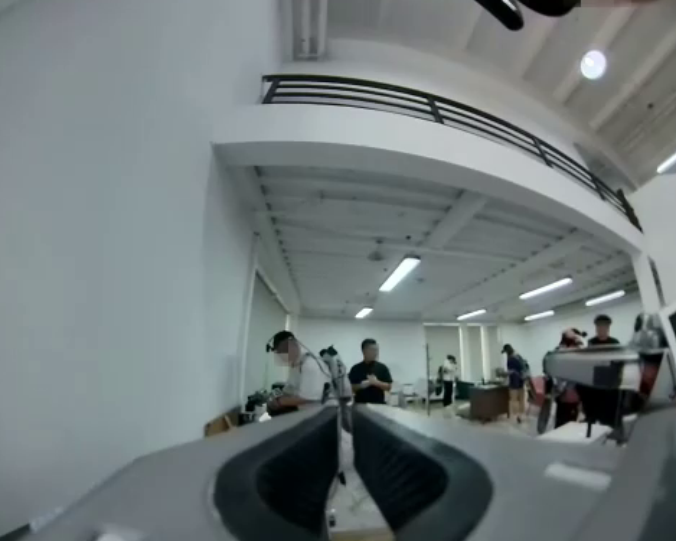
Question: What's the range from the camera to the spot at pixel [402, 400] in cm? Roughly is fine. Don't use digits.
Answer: four hundred twenty-two centimetres

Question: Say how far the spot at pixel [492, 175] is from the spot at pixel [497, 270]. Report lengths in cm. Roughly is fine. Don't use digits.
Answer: two hundred sixty-eight centimetres

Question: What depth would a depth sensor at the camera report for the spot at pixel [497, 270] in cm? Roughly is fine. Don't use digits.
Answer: three hundred twenty-eight centimetres

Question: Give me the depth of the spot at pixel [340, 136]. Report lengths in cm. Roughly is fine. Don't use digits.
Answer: one hundred twenty-seven centimetres

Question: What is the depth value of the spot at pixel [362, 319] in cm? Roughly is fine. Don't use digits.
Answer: four hundred ninety-five centimetres

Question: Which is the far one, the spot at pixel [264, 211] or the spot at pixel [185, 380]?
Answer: the spot at pixel [264, 211]

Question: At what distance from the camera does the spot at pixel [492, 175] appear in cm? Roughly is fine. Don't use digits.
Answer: one hundred thirty centimetres

